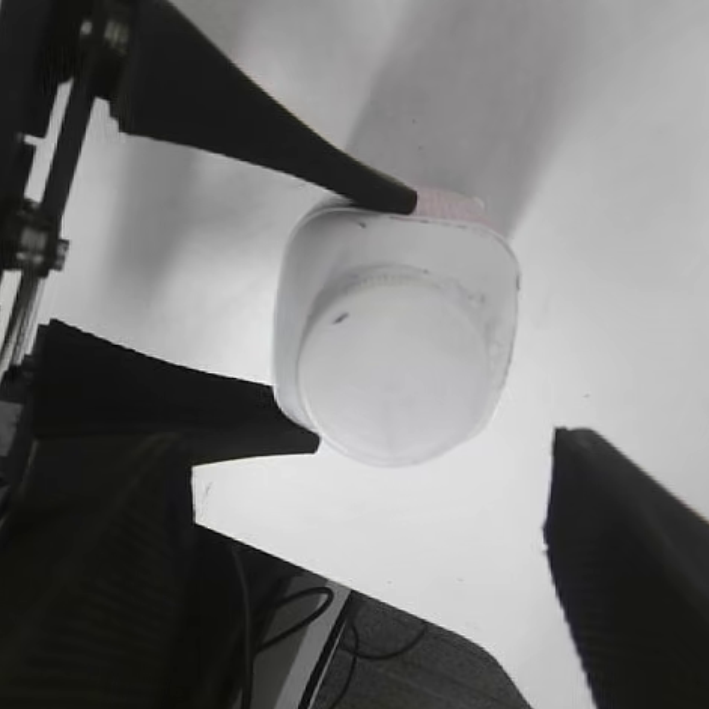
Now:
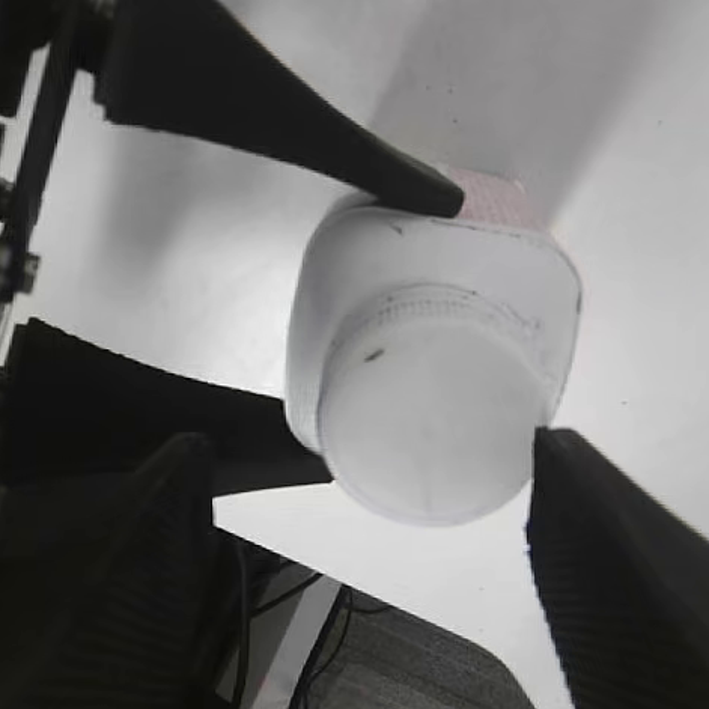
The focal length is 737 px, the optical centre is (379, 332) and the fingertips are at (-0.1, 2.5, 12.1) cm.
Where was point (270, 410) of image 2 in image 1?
[260, 393]
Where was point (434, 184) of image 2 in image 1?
[391, 186]
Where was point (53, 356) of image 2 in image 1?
[72, 350]
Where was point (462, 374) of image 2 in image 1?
[417, 333]
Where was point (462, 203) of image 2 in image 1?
[417, 203]
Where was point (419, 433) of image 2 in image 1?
[383, 385]
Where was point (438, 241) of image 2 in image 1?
[396, 232]
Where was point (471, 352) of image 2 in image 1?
[423, 314]
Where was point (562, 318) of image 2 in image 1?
[503, 294]
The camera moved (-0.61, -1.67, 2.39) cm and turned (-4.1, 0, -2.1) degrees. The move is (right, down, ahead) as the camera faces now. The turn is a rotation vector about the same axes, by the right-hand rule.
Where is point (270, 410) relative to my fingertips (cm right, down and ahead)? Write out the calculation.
Same point in image 1: (260, 393)
Lens distortion: small
With the camera's turn undone = (260, 393) rotated by (4.1, 0, 2.1) degrees = (259, 336)
Parallax in y = 336 - 410 = -74 px
Pixels from centre = 336 - 332 = 4 px
Depth = (focal length * move down - pixels from centre * move ahead) / parallax = (737 * (-1.67) - 4 * 2.39) / (-74) = (-1230.79 - 9.56) / (-74) = -1240.35 / (-74) = 16.8 cm
Right of the camera = (x - centre x) * depth / focal length = (270 - 379) * 16.8 / 737 = -2.5 cm
Down from the camera = (y - centre y) * depth / focal length = (410 - 332) * 16.8 / 737 = 1.8 cm
From the fingertips = (right, down, depth) - fingertips = (-2.5, 1.8, 16.8) - (-0.1, 2.5, 12.1) = (-2.4, -0.7, 4.7) cm
Would closing now pinch that exact spot? no
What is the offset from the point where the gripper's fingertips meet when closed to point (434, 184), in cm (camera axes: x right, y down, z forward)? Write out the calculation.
Same point in image 1: (391, 186)
Lens distortion: small
With the camera's turn undone = (391, 186) rotated by (4.1, 0, 2.1) degrees = (398, 131)
Parallax in y = 131 - 184 = -53 px
Pixels from centre = 131 - 332 = -201 px
Depth = (focal length * move down - pixels from centre * move ahead) / parallax = (737 * (-1.67) - (-201) * 2.39) / (-53) = (-1230.79 - (-480.39)) / (-53) = -750.4 / (-53) = 14.2 cm
Right of the camera = (x - centre x) * depth / focal length = (434 - 379) * 14.2 / 737 = 1.1 cm
Down from the camera = (y - centre y) * depth / focal length = (184 - 332) * 14.2 / 737 = -2.9 cm
From the fingertips = (right, down, depth) - fingertips = (1.1, -2.9, 14.2) - (-0.1, 2.5, 12.1) = (1.2, -5.4, 2.1) cm
Would closing now pinch that exact spot? no
